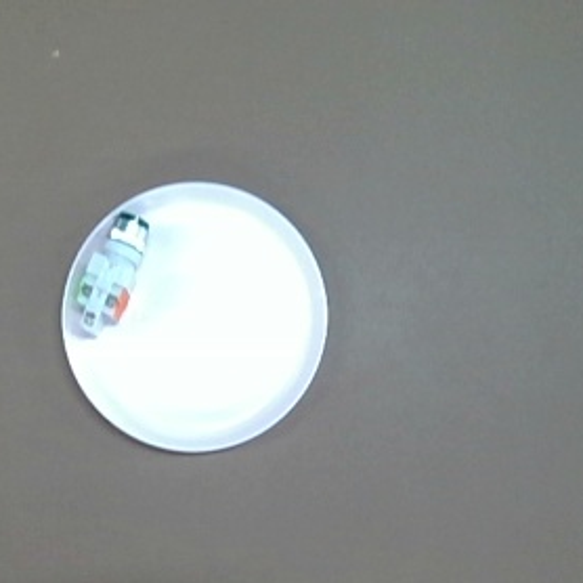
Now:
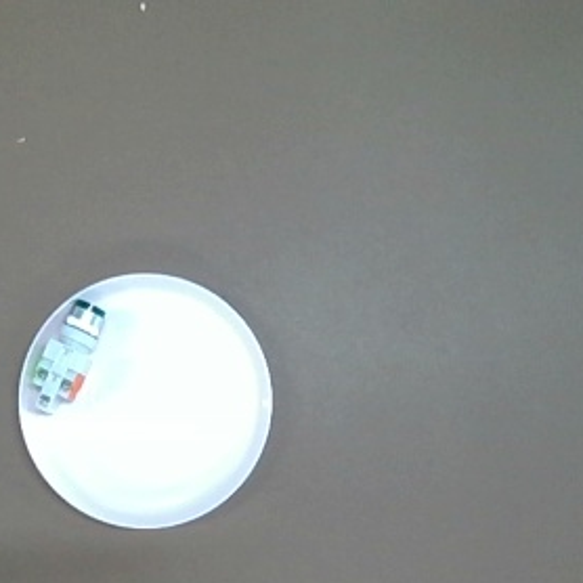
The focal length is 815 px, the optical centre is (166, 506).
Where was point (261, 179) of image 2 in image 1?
[306, 80]
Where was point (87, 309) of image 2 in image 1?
[131, 221]
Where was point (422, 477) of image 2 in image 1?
[489, 387]
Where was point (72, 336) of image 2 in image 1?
[116, 250]
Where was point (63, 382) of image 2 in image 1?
[109, 298]
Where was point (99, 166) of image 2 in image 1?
[137, 75]
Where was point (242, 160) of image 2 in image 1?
[286, 61]
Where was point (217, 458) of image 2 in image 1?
[270, 375]
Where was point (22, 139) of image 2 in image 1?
[56, 51]
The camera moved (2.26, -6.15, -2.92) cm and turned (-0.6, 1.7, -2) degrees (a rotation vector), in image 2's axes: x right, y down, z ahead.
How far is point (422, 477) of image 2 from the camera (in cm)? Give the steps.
In image 1: (489, 387)
Lens distortion: small
With the camera's turn undone = (489, 387) rotated by (0.6, -1.7, 2) degrees = (466, 390)
Parallax in y = 390 - 477 = -87 px
Pixels from centre = 390 - 506 = -116 px
Depth = (focal length * move down - pixels from centre * move ahead) / parallax = (815 * (-6.15) - (-116) * (-2.92)) / (-87) = (-5012.25 - 338.72) / (-87) = -5350.97 / (-87) = 61.5 cm
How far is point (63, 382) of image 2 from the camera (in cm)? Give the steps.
In image 1: (109, 298)
Lens distortion: small
With the camera's turn undone = (109, 298) rotated by (0.6, -1.7, 2) degrees = (92, 286)
Parallax in y = 286 - 382 = -96 px
Pixels from centre = 286 - 506 = -220 px
Depth = (focal length * move down - pixels from centre * move ahead) / parallax = (815 * (-6.15) - (-220) * (-2.92)) / (-96) = (-5012.25 - 642.4) / (-96) = -5654.65 / (-96) = 58.9 cm
